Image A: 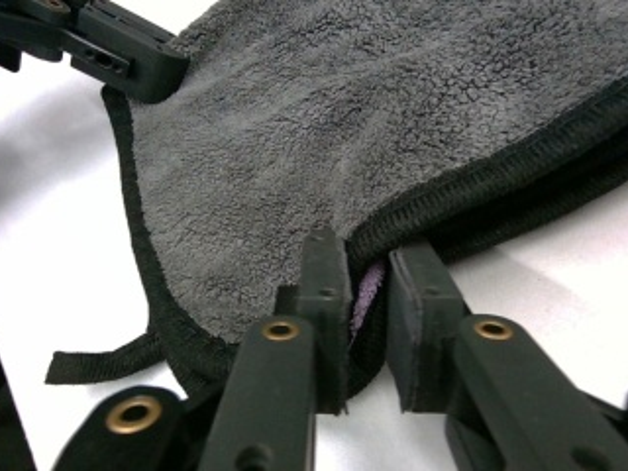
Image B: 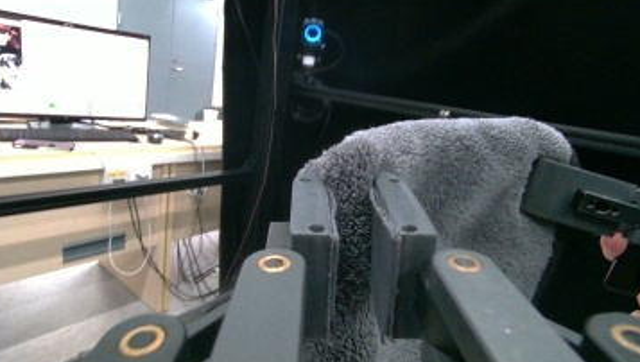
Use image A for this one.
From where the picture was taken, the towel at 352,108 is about 13.6 cm away.
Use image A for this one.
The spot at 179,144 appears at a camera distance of 17.1 cm.
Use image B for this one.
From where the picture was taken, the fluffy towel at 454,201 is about 15.4 cm away.
